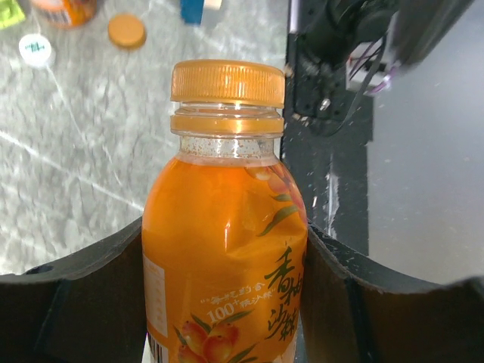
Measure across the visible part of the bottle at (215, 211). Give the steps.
True size: about 5.5 cm
Opposite edges: (144, 211), (305, 211)
Size in pixels = 305 - 144 = 161 px
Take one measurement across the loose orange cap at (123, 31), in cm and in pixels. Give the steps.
True size: about 4.0 cm
Opposite edges: (108, 31), (146, 31)
Size in pixels = 146 - 108 = 38 px
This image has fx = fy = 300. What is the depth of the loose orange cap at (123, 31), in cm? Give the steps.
Distance from the camera = focal length * true size / size in pixels = 300 * 4.0 / 38 = 31.6 cm
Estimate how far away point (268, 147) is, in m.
0.100
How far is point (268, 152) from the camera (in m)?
0.100
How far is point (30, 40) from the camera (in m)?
0.300
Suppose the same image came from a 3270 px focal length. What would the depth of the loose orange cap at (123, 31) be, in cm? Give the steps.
Distance from the camera = focal length * true size / size in pixels = 3270 * 4.0 / 38 = 344.2 cm
